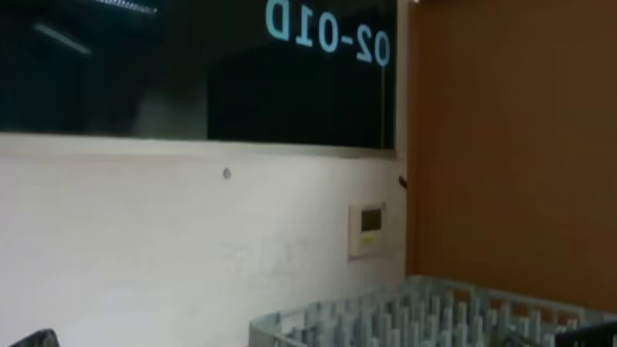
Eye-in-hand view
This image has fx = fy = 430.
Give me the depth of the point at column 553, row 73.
The camera sees the point at column 553, row 73 at a depth of 94.2 cm.
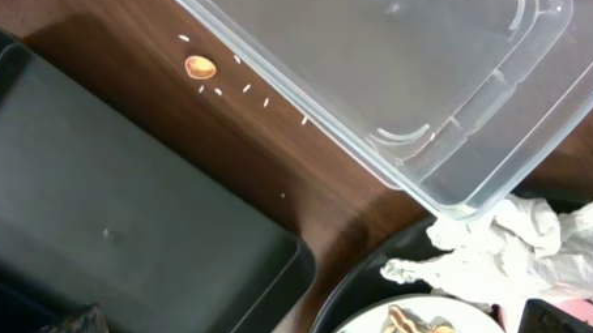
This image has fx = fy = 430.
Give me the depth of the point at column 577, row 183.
The camera sees the point at column 577, row 183 at a depth of 33.7 cm.
